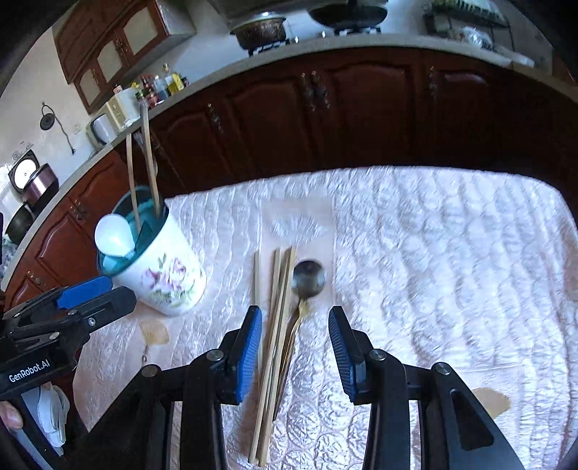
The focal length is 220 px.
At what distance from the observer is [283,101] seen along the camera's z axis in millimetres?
671

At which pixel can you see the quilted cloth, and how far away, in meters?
[434, 253], 0.210 meters

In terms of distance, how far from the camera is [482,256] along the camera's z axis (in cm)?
18.3

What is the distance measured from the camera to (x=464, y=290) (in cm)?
17.7

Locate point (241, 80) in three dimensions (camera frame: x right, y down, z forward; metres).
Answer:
(-0.185, -0.650, 0.618)

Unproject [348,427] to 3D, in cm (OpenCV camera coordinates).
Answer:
(4.6, 13.9, 13.9)

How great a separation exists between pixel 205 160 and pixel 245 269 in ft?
2.934

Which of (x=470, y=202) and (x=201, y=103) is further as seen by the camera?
(x=201, y=103)

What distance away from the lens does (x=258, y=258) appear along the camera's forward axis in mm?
281

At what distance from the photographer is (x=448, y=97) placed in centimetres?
47.3

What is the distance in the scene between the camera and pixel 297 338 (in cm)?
20.6

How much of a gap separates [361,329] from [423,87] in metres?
0.801

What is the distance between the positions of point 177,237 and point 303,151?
29.21 inches

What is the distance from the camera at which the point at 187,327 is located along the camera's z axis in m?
0.251

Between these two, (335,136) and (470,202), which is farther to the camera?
(335,136)

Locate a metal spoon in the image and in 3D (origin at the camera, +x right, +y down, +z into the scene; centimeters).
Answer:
(307, 280), at (1.7, 2.5, 23.1)

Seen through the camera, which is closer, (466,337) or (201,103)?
(466,337)

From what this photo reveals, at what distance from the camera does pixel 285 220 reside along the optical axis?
11.19 inches

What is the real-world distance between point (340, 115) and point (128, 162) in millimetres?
713

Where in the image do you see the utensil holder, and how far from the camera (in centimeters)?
[163, 278], 21.6 centimeters
